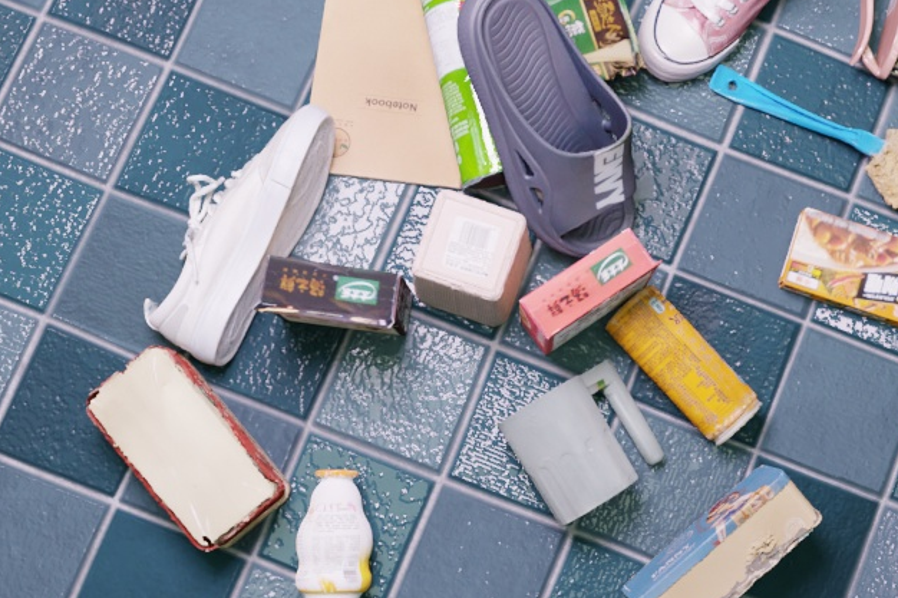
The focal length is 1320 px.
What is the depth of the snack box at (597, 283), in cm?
112.5
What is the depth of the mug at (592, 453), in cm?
113.5
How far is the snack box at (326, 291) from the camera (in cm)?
111.3
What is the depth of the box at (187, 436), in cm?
110.9
